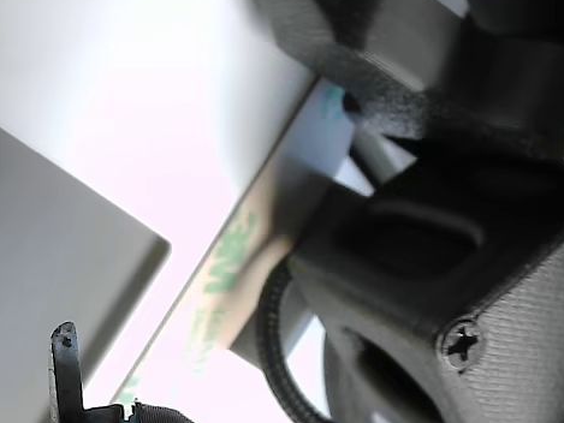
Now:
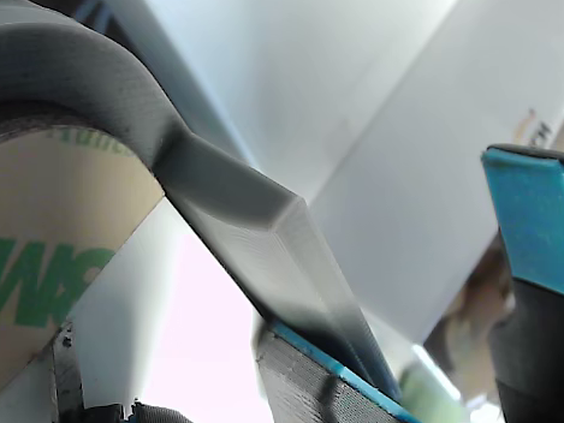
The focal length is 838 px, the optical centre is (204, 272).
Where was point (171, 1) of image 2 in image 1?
out of view
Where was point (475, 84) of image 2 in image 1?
out of view
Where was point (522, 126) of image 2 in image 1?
out of view
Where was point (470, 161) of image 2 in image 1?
out of view
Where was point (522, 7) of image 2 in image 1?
out of view
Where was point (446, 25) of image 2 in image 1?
out of view
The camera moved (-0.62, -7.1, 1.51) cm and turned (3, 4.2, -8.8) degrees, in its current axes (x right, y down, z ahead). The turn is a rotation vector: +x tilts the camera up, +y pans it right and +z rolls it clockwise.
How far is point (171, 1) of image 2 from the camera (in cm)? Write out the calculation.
In image 1: out of view, so can't triangulate
Estimated depth ≈ 23.4 cm
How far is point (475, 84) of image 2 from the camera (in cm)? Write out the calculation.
In image 1: out of view, so can't triangulate
Estimated depth ≈ 32.7 cm
